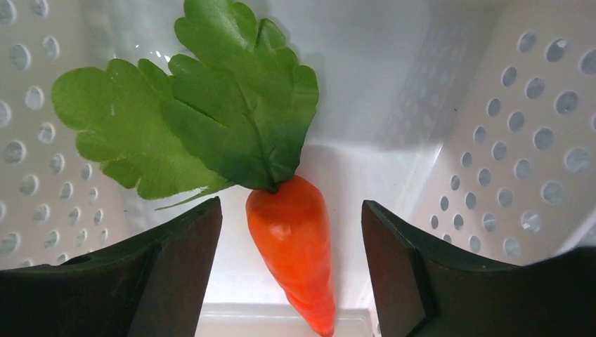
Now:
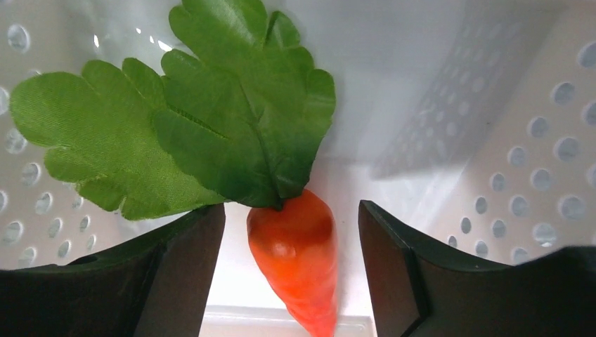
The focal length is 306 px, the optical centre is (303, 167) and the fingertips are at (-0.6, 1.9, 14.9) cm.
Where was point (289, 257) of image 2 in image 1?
[284, 236]
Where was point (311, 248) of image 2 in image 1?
[304, 226]
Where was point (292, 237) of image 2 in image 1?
[286, 218]
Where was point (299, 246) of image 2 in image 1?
[294, 226]
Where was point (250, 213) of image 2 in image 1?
[248, 195]
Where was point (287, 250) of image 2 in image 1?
[283, 230]
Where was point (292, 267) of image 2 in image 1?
[287, 246]
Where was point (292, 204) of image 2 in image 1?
[285, 187]
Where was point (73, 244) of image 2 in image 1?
[89, 233]
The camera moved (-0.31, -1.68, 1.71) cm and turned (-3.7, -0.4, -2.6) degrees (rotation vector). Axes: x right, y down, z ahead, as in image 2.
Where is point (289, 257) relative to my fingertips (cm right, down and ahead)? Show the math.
Match in image 1: (284, 236)
Lens distortion: small
Without the rotation = (284, 236) rotated by (3.7, 0.4, 2.6) degrees = (284, 215)
Shift in y = 215 − 257 = -42 px
Pixels from centre = 215 − 167 = 48 px
Depth = (focal length × move down − pixels from centre × move ahead) ÷ shift = (306 × (-1.68) − 48 × 1.71) ÷ (-42) = (-514.08 − 82.08) ÷ (-42) = -596.16 ÷ (-42) = 14.2 cm
Right of the camera = (x − centre x) × depth ÷ focal length = (289 − 303) × 14.2 ÷ 306 = -0.6 cm
Down from the camera = (y − centre y) × depth ÷ focal length = (257 − 167) × 14.2 ÷ 306 = 4.2 cm
Offset = (right, down, depth) − fingertips = (-0.6, 4.2, 14.2) − (-0.6, 1.9, 14.9) = (0.0, 2.3, -0.7) cm
If I closed now, would that point be between the fingertips? yes
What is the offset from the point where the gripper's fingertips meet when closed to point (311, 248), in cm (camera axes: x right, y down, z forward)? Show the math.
Match in image 1: (304, 226)
Lens distortion: small
Without the rotation = (304, 226) rotated by (3.7, 0.4, 2.6) degrees = (304, 206)
Shift in y = 206 − 248 = -42 px
Pixels from centre = 206 − 167 = 39 px
Depth = (focal length × move down − pixels from centre × move ahead) ÷ shift = (306 × (-1.68) − 39 × 1.71) ÷ (-42) = (-514.08 − 66.69) ÷ (-42) = -580.77 ÷ (-42) = 13.8 cm
Right of the camera = (x − centre x) × depth ÷ focal length = (311 − 303) × 13.8 ÷ 306 = 0.4 cm
Down from the camera = (y − centre y) × depth ÷ focal length = (248 − 167) × 13.8 ÷ 306 = 3.7 cm
Offset = (right, down, depth) − fingertips = (0.4, 3.7, 13.8) − (-0.6, 1.9, 14.9) = (1.0, 1.8, -1.1) cm
If I closed now, would that point be between the fingertips? yes
